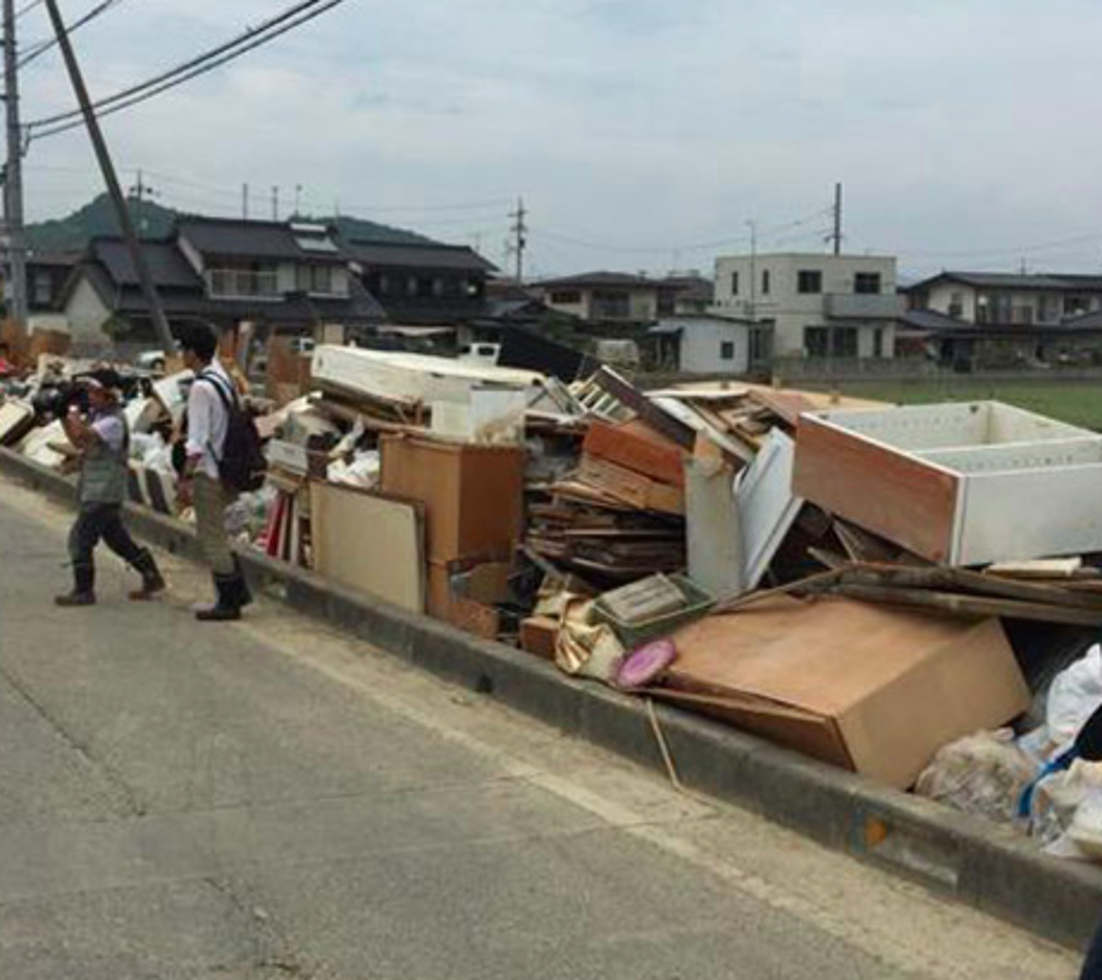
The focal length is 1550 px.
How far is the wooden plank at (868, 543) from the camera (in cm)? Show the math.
Edge pixels: (831, 525), (897, 559)
Physical span ≈ 34.8 cm
Apparent span = sqrt((897 - 831)^2 + (559 - 525)^2) = 74 px
Depth = focal length * physical span / apparent span = 1550 * 34.8 / 74 = 728.9 cm
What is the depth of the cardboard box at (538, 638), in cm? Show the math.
Edge pixels: (541, 616), (541, 658)
Physical span ≈ 22.0 cm
Apparent span = 658 - 616 = 42 px
Depth = focal length * physical span / apparent span = 1550 * 22.0 / 42 = 811.9 cm
